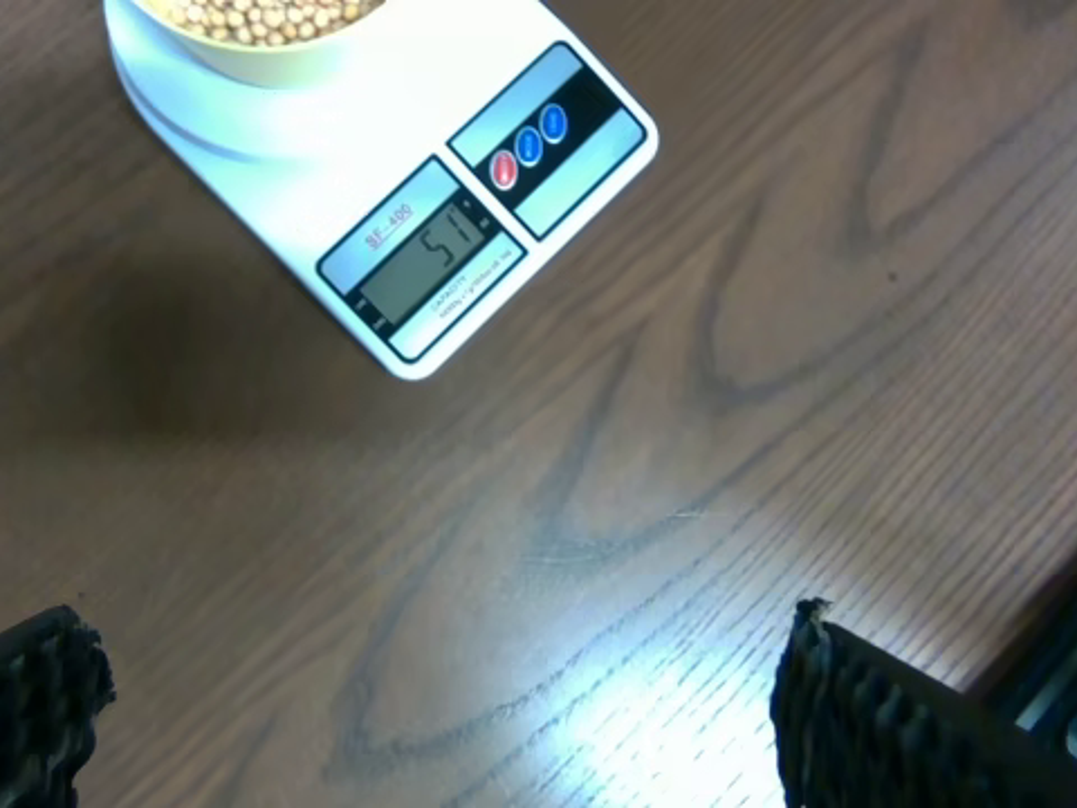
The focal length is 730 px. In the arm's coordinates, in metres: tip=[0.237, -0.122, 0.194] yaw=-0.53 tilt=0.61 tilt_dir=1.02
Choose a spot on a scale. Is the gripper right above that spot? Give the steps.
Scale: at (422, 171)
Where the gripper would land: (435, 563)
Gap right in the image ≈ -0.008 m
Gap up in the image ≈ 0.155 m
Image right, in the arm's axes = (cos(yaw), sin(yaw)) = (cos(-0.53), sin(-0.53)) = (0.863, -0.506)
Image up, in the arm's axes = (-sin(yaw), cos(yaw)) = (0.506, 0.863)
Move = gap right * image right + gap up * image up = -0.008 * (0.863, -0.506) + 0.155 * (0.506, 0.863) = (0.072, 0.138) m
New position = tip + move = (0.237, -0.122) + (0.072, 0.138) = (0.309, 0.016) m
Distance to move = sqrt(0.072^2 + 0.138^2) = 0.156 m
Lined up (within 0.02 m)? 0.156 >= 0.02, so no
